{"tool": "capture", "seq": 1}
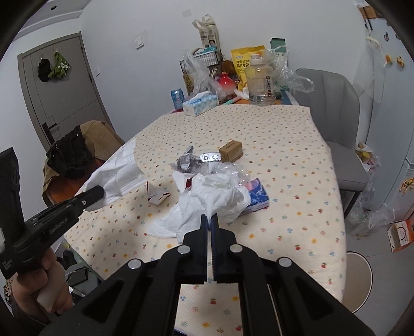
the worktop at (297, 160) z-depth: 29.4 cm.
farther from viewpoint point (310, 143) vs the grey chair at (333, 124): The grey chair at (333, 124).
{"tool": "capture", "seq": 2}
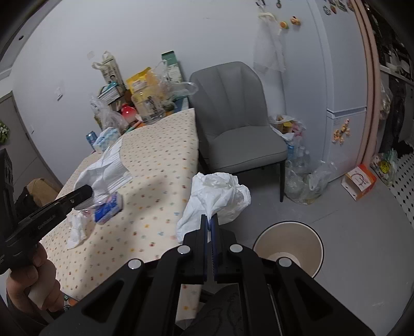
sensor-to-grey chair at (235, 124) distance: 104.6 cm.
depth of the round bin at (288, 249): 58.7 cm.
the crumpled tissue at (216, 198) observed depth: 12.9 cm.
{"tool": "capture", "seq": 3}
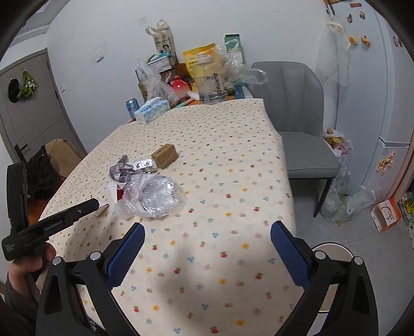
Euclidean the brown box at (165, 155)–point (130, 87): 111.0 cm.
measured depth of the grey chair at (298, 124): 86.6 cm.
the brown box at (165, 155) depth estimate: 30.7 cm.
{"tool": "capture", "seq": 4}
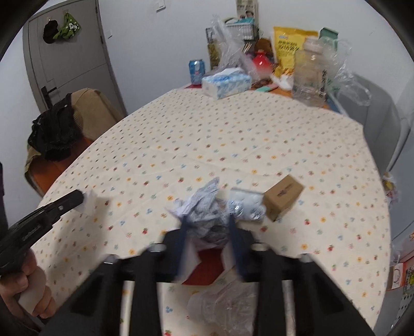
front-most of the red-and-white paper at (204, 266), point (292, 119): The red-and-white paper at (204, 266).
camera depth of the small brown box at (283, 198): 15.0 cm.
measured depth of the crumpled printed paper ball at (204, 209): 12.8 cm.
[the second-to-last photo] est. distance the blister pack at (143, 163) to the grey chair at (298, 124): 96.4 cm.
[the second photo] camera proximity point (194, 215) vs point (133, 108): Point (194, 215).
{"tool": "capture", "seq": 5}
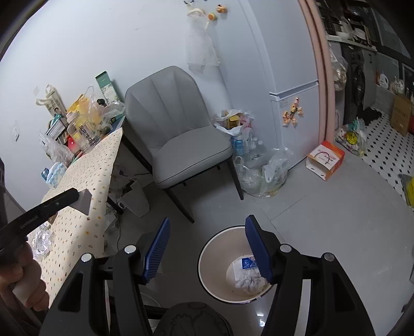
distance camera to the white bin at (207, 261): 46.5 cm.
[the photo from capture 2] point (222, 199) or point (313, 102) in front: Point (222, 199).
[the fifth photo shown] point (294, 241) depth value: 72.4 cm.
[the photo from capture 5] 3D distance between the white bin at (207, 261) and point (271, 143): 82.9 cm.
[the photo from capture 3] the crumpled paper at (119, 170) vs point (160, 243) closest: Point (160, 243).
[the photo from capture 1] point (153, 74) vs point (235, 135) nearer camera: Point (235, 135).
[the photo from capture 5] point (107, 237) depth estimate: 121.6 cm.
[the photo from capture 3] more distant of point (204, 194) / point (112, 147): Point (112, 147).
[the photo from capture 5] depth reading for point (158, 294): 74.9 cm.
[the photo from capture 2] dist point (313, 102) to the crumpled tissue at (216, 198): 101.1 cm.
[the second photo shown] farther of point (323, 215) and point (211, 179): Point (323, 215).
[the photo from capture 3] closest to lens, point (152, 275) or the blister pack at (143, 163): Point (152, 275).
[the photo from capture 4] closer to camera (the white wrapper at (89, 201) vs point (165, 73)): The white wrapper at (89, 201).
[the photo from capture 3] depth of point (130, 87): 101.3 cm.
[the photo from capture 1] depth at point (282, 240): 18.4 cm.
